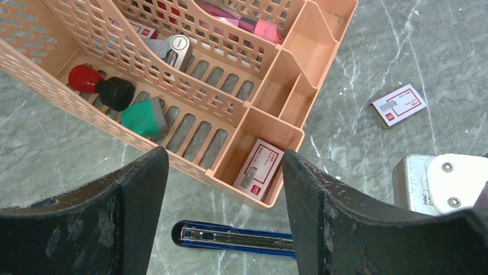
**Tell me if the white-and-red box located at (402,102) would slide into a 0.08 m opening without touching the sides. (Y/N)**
Y

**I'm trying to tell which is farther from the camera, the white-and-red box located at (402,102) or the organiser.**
the white-and-red box

